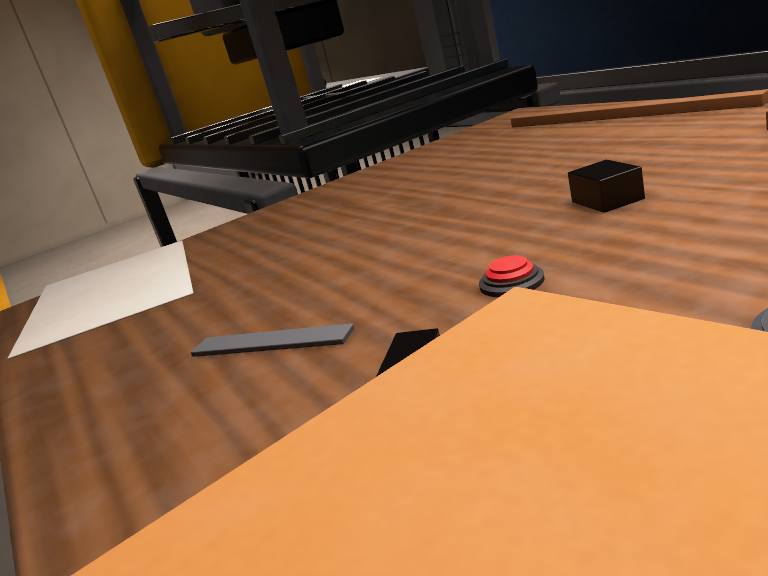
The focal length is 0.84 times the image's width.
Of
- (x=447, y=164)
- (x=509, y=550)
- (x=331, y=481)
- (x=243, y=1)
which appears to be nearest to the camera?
(x=509, y=550)

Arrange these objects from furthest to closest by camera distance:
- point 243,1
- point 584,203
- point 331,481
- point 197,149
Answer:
point 197,149 → point 243,1 → point 584,203 → point 331,481

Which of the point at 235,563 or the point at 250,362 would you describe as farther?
the point at 250,362

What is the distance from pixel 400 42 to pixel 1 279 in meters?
5.280

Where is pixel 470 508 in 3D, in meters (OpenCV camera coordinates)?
(0.024, 0.061, 0.181)

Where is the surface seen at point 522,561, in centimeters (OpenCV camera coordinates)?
(3.4, 6.7, 16.0)

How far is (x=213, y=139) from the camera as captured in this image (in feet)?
10.967

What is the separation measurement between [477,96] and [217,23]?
1.191 metres

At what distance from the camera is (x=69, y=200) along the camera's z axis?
650.5 centimetres

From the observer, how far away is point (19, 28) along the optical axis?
601.9 cm

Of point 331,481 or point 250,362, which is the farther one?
point 250,362

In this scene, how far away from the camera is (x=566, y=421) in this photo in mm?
206

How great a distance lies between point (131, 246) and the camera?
5.628m

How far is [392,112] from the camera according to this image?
2625 mm

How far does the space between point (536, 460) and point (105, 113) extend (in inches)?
282.59

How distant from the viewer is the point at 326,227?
126.9 centimetres

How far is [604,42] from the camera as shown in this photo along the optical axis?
4.423m

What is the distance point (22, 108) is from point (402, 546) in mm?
7100

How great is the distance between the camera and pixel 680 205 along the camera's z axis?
0.901m

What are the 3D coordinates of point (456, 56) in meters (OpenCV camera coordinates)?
(0.766, -2.447, 6.894)

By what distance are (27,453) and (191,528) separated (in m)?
0.623

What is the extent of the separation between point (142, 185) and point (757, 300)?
13.073ft

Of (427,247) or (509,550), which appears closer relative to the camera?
(509,550)
